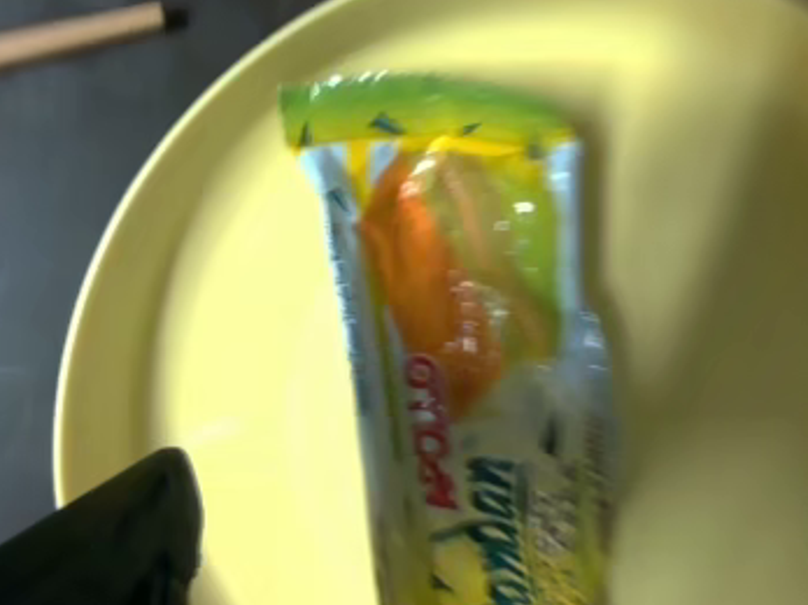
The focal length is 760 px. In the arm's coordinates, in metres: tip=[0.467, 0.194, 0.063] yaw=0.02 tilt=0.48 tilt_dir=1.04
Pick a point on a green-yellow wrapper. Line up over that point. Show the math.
Green-yellow wrapper: at (457, 333)
Going straight down, the gripper lands at: (416, 403)
Error right in the image ≈ 0.008 m
Error up in the image ≈ 0.014 m
Image right, in the arm's axes = (cos(yaw), sin(yaw)) = (cos(0.02), sin(0.02)) = (1.000, 0.020)
Image up, in the arm's axes = (-sin(yaw), cos(yaw)) = (-0.020, 1.000)
Move = error right × image right + error up × image up = 0.008 × (1.000, 0.020) + 0.014 × (-0.020, 1.000) = (0.008, 0.014) m
New position = tip + move = (0.467, 0.194) + (0.008, 0.014) = (0.475, 0.208) m
Length of the move = √(0.008² + 0.014²) = 0.016 m
Already lined up (within 0.02 m)? 0.016 < 0.02, so yes
